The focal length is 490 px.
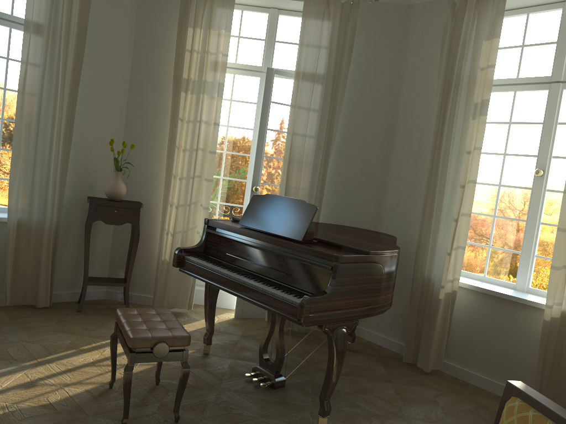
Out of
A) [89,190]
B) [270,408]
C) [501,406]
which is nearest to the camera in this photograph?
[501,406]

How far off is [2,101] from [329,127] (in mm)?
3188

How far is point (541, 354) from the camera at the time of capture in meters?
3.72

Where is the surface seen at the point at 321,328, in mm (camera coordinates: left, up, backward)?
(-235, -712, -3002)

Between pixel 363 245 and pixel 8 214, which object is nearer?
pixel 363 245

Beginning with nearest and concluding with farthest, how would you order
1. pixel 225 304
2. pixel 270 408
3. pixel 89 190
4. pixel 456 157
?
pixel 270 408
pixel 456 157
pixel 89 190
pixel 225 304

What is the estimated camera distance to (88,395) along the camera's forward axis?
3.19 m

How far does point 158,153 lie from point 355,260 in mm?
2968

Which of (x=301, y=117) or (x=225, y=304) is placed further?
(x=225, y=304)

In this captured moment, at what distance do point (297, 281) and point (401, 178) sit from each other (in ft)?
7.30

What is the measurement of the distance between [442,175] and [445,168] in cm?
7

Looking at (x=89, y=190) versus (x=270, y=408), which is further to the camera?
(x=89, y=190)

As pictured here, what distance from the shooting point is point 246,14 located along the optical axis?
17.8ft

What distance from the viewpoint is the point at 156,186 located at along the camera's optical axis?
5.26 metres

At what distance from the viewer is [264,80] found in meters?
5.46

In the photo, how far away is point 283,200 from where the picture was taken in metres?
3.61

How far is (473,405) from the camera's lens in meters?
3.86

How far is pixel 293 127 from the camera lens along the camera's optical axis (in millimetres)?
4903

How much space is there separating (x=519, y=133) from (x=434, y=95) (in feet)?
2.80

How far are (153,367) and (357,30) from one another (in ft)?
12.4

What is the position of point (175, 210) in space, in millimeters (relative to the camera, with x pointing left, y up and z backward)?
(1107, 14, -5048)

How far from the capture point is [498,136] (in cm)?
458

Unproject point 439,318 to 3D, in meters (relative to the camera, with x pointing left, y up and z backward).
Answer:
(-1.37, -0.93, -4.29)
